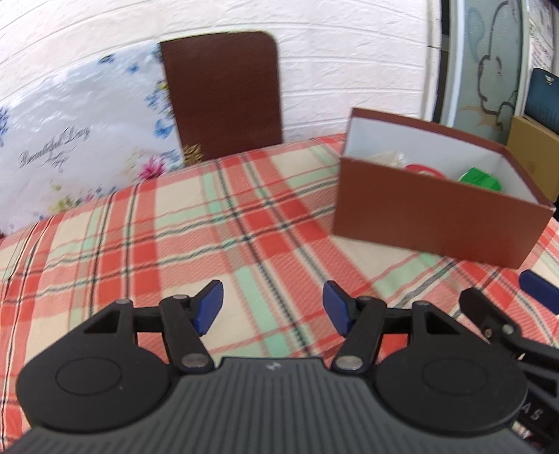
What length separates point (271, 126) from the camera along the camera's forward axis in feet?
1.558

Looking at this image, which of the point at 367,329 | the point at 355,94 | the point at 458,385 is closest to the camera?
the point at 458,385

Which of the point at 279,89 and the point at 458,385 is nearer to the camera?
the point at 458,385

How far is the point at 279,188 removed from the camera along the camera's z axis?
0.371 meters

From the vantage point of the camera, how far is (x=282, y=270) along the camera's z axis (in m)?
0.262

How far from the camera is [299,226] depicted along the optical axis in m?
0.311

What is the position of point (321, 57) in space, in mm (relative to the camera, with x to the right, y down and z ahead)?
(102, -341, 447)

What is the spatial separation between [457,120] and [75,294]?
108.8 centimetres

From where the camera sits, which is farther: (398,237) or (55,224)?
(55,224)

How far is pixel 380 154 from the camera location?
0.323 meters

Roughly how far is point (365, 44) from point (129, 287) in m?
0.634

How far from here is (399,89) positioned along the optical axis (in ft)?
1.829

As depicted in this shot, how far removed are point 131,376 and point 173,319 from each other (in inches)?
1.23

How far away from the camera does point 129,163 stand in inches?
15.94

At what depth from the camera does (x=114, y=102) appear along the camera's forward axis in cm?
33.5

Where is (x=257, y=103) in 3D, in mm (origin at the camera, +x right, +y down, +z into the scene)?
(-26, -222, 438)

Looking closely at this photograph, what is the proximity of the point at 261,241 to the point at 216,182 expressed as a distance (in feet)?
0.477

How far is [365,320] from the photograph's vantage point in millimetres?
83

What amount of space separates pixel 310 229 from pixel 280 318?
4.75 inches

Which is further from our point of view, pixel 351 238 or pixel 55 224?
pixel 55 224

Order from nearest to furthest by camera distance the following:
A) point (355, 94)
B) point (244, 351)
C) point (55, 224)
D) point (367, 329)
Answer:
point (367, 329) < point (244, 351) < point (55, 224) < point (355, 94)

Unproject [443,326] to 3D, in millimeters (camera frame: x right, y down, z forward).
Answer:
(58, 35, 69)

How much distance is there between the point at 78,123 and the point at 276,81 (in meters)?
0.361
